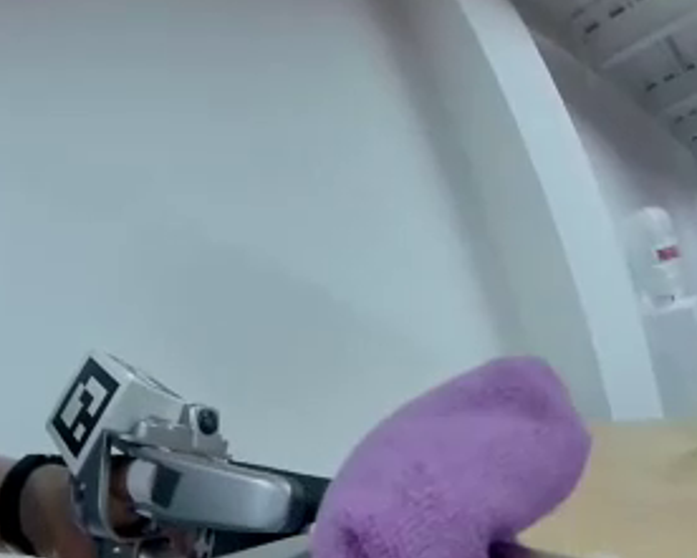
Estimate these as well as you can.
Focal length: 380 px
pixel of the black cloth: No black cloth in this image.
the cloth at (422, 513) distance from lens: 6.8 centimetres.
